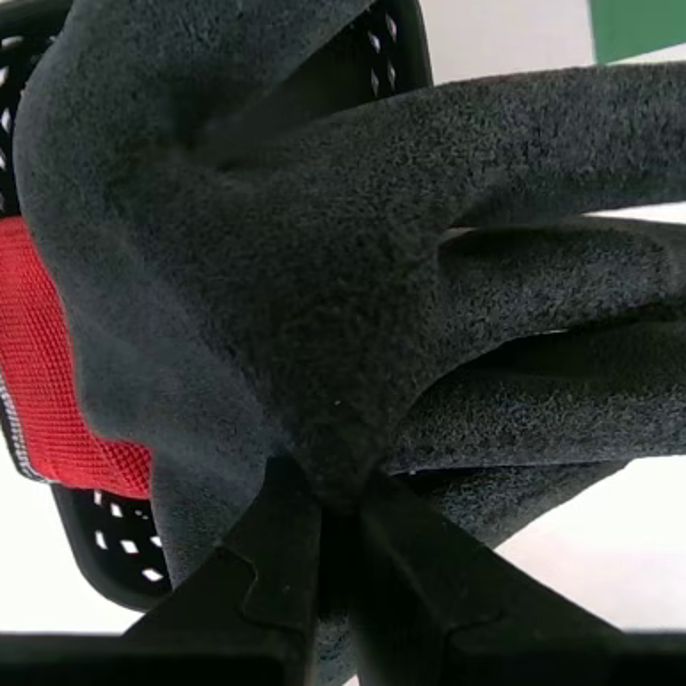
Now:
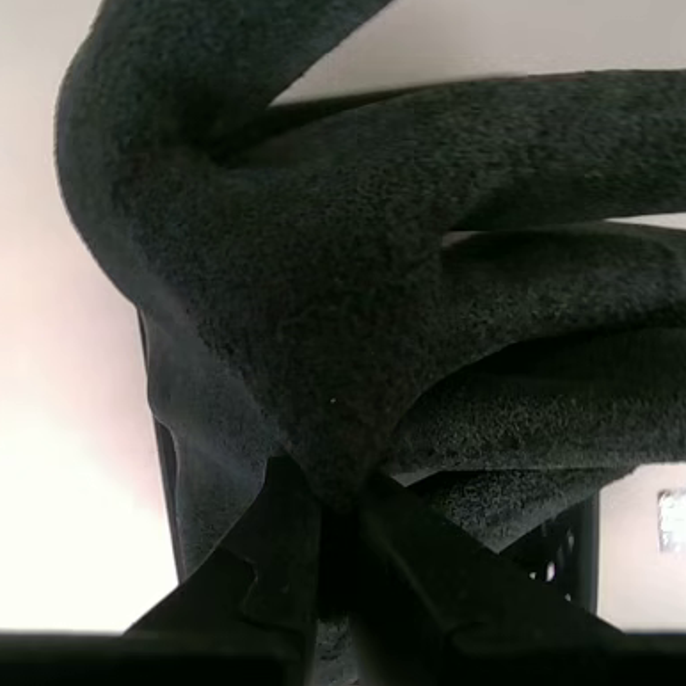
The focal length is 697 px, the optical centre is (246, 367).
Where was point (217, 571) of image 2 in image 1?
on the gripper
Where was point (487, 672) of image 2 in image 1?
on the gripper
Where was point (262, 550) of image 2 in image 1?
on the gripper
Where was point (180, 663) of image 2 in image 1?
on the gripper
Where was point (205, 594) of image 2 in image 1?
on the gripper
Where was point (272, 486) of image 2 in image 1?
on the gripper
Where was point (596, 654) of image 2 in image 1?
on the gripper
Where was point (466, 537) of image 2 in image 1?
on the gripper
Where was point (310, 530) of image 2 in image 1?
on the gripper
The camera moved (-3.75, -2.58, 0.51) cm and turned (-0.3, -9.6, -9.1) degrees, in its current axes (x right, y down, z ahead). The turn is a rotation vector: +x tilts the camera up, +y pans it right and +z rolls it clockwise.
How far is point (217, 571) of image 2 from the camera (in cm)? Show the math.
Same point in image 1: it moves with the camera, so can't triangulate
Depth by eye ≈ 6.7 cm
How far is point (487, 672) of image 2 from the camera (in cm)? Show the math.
Same point in image 1: it moves with the camera, so can't triangulate
Depth by eye ≈ 5.0 cm
